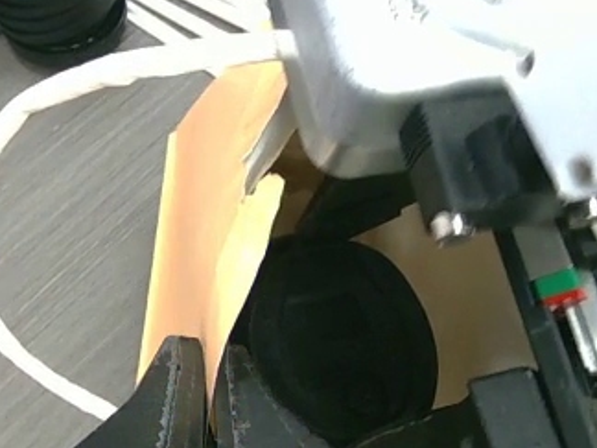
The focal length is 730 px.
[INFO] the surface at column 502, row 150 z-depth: 3.4in
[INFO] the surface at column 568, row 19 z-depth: 3.4in
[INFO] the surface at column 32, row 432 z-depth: 15.5in
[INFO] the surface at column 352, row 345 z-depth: 10.3in
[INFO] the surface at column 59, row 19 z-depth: 18.1in
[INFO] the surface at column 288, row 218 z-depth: 10.2in
